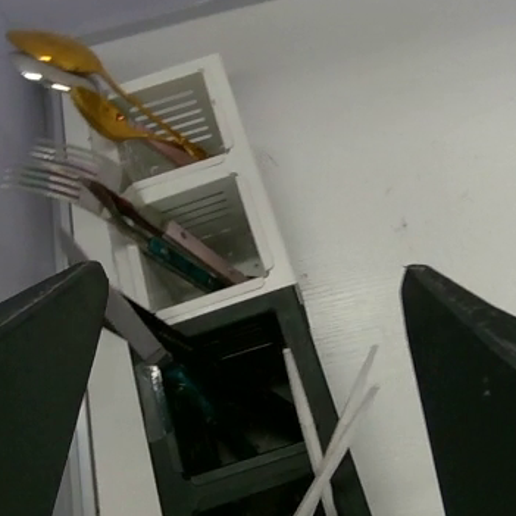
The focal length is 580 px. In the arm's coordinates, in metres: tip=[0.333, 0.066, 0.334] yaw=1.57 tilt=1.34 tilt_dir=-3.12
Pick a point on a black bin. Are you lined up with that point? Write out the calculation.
Black bin: at (305, 341)
Going straight down, the gripper lands at: (298, 393)
Offset right in the image: about 0.004 m
Offset up in the image: about 0.029 m
Image right, in the arm's axes = (cos(yaw), sin(yaw)) = (cos(1.57), sin(1.57)) = (0.001, 1.000)
Image up, in the arm's axes = (-sin(yaw), cos(yaw)) = (-1.000, 0.001)
Move = offset right * image right + offset up * image up = 0.004 * (0.001, 1.000) + 0.029 * (-1.000, 0.001) = (-0.029, 0.004) m
New position = tip + move = (0.333, 0.066) + (-0.029, 0.004) = (0.304, 0.070) m
Distance to move = sqrt((-0.029)^2 + 0.004^2) = 0.029 m
Lined up (within 0.02 m)? 0.029 >= 0.02, so no
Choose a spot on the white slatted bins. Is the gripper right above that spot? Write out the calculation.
White slatted bins: at (194, 109)
Going straight down, the gripper lands at: (298, 393)
Offset right in the image: about -0.081 m
Offset up in the image: about 0.222 m
Image right, in the arm's axes = (cos(yaw), sin(yaw)) = (cos(1.57), sin(1.57)) = (0.001, 1.000)
Image up, in the arm's axes = (-sin(yaw), cos(yaw)) = (-1.000, 0.001)
Move = offset right * image right + offset up * image up = -0.081 * (0.001, 1.000) + 0.222 * (-1.000, 0.001) = (-0.222, -0.081) m
New position = tip + move = (0.333, 0.066) + (-0.222, -0.081) = (0.111, -0.015) m
Distance to move = sqrt((-0.222)^2 + (-0.081)^2) = 0.236 m
Lined up (within 0.02 m)? 0.236 >= 0.02, so no
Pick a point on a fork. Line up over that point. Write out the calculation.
Fork: at (66, 174)
Going straight down, the gripper lands at: (298, 393)
Offset right in the image: about -0.135 m
Offset up in the image: about 0.121 m
Image right, in the arm's axes = (cos(yaw), sin(yaw)) = (cos(1.57), sin(1.57)) = (0.001, 1.000)
Image up, in the arm's axes = (-sin(yaw), cos(yaw)) = (-1.000, 0.001)
Move = offset right * image right + offset up * image up = -0.135 * (0.001, 1.000) + 0.121 * (-1.000, 0.001) = (-0.121, -0.135) m
New position = tip + move = (0.333, 0.066) + (-0.121, -0.135) = (0.212, -0.069) m
Distance to move = sqrt((-0.121)^2 + (-0.135)^2) = 0.181 m
Lined up before moving (within 0.02 m)? 0.181 >= 0.02, so no
